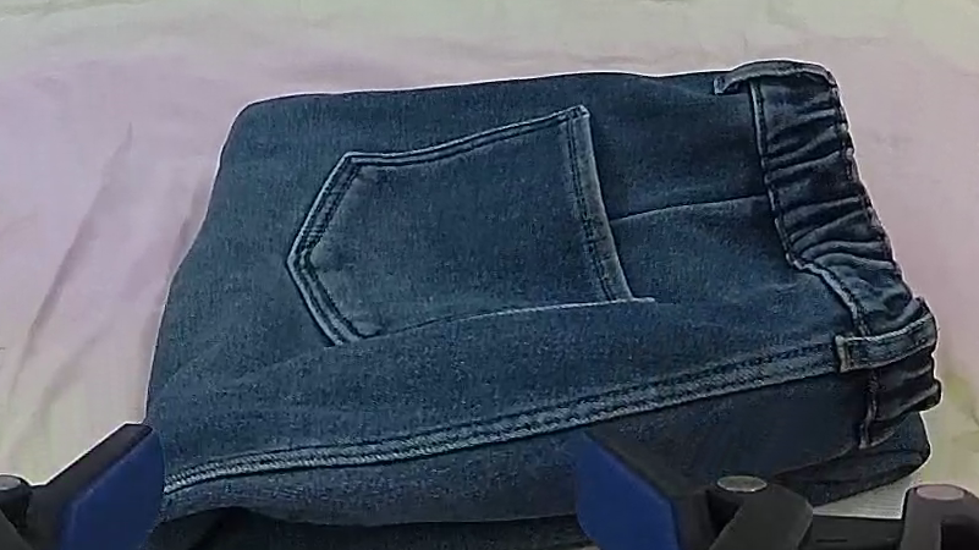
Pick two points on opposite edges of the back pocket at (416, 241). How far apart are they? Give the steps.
Real size ≈ 13.9 cm
Endpoints: (288, 268), (603, 203)
Size in the image = √((603 - 288)² + (268 - 203)²) = 322 px
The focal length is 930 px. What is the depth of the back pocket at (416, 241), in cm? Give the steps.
Depth = focal length · real size / size in the image = 930 · 13.9 / 322 = 40.1 cm
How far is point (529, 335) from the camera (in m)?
0.329
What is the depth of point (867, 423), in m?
0.303
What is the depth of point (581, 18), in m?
0.626
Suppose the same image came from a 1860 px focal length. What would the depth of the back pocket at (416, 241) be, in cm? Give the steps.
Depth = focal length · real size / size in the image = 1860 · 13.9 / 322 = 80.3 cm
